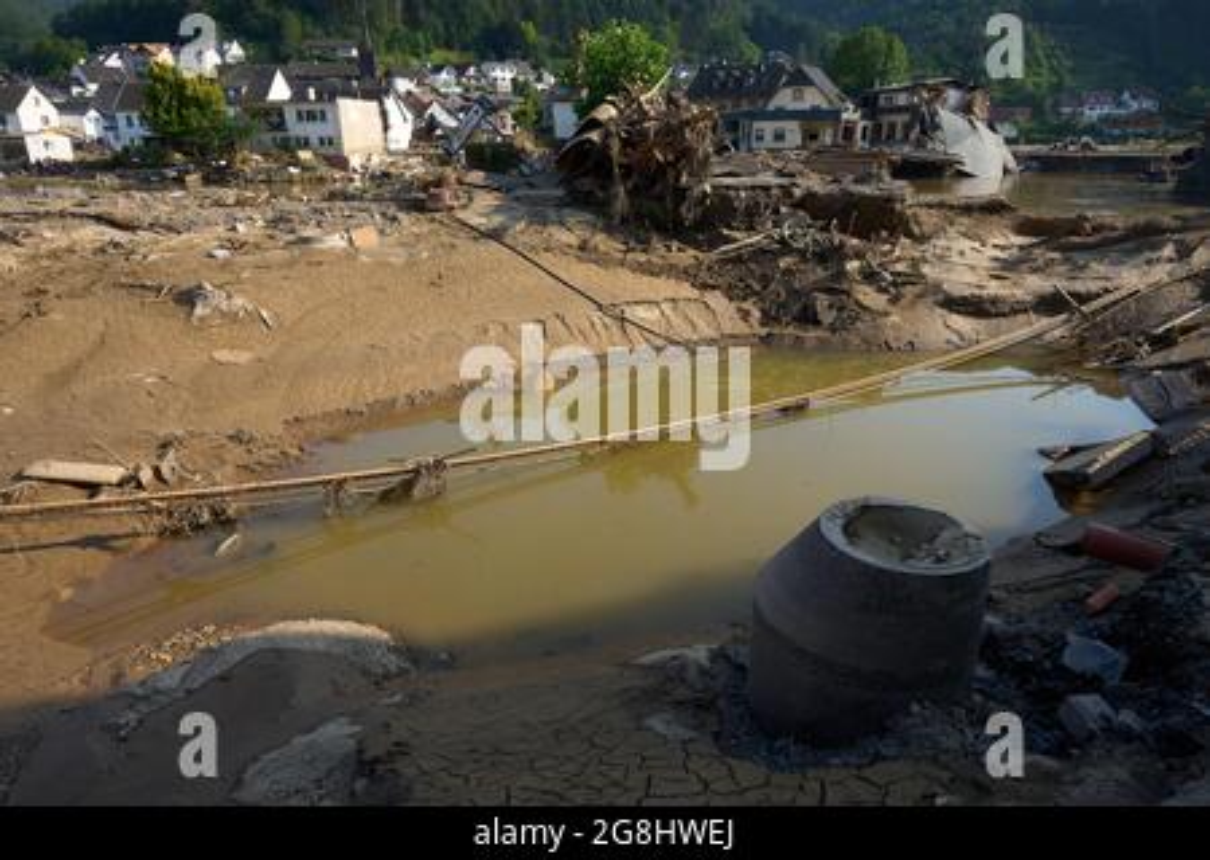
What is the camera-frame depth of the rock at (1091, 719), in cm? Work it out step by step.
Edge pixels: (1058, 716), (1117, 716)
Physical size across the line of sight ≈ 34.5 cm
Apparent size = 1117 - 1058 = 59 px
Focal length ≈ 860 px
Distance = focal length · physical size / apparent size = 860 · 34.5 / 59 = 502.9 cm
